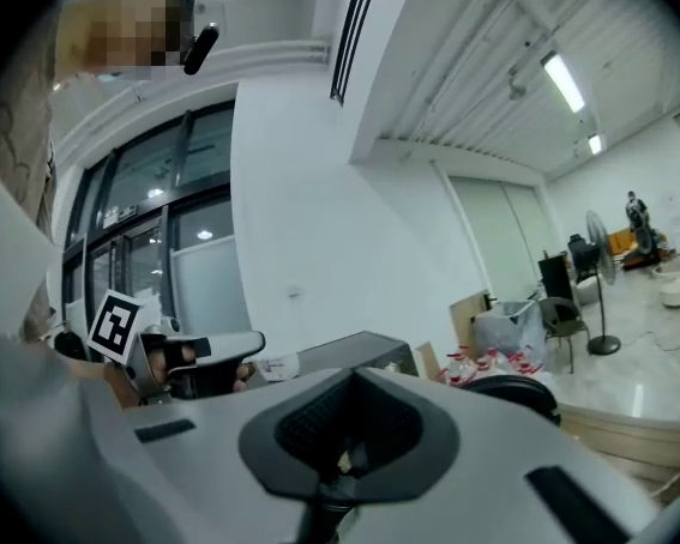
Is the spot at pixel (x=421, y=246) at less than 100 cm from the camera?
No.
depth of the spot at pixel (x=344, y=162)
169 cm.
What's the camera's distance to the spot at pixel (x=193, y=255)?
163 cm.
